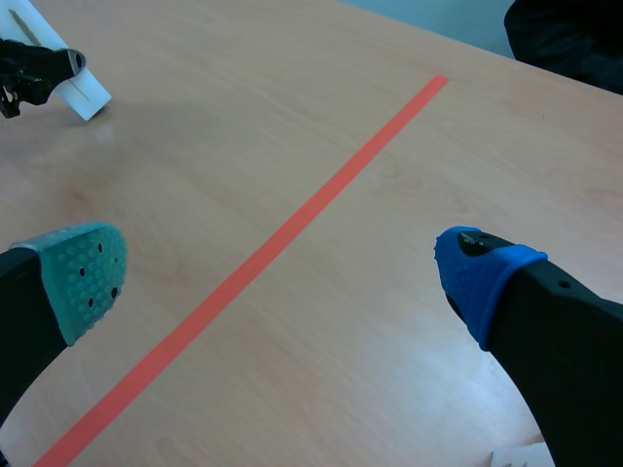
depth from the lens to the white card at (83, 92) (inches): 18.2
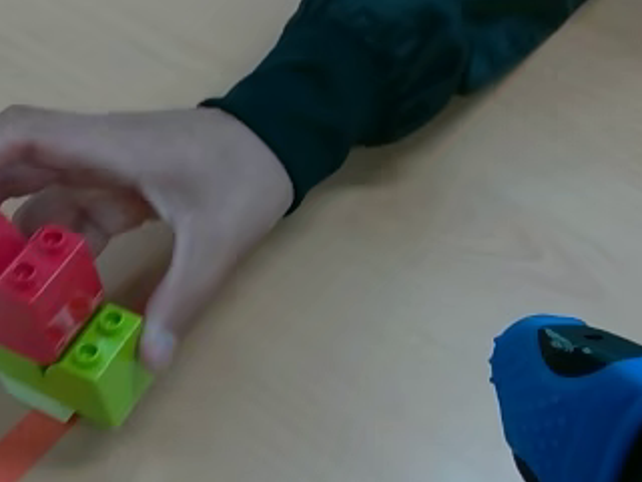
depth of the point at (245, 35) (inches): 19.9
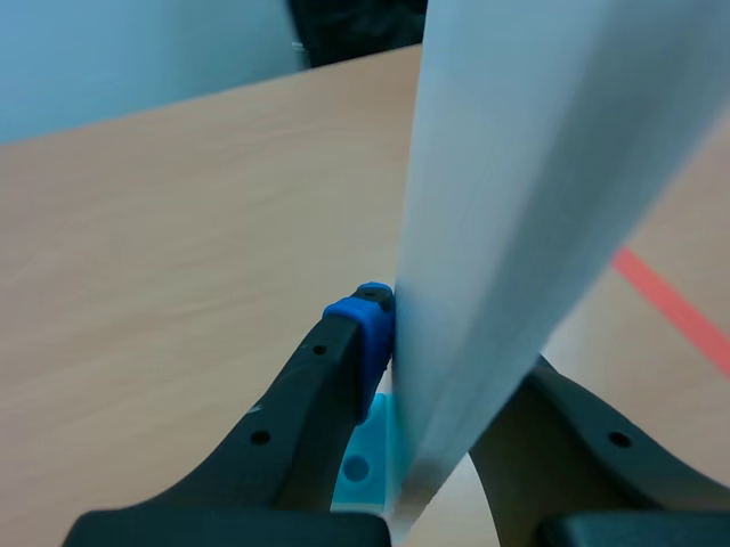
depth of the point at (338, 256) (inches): 11.7
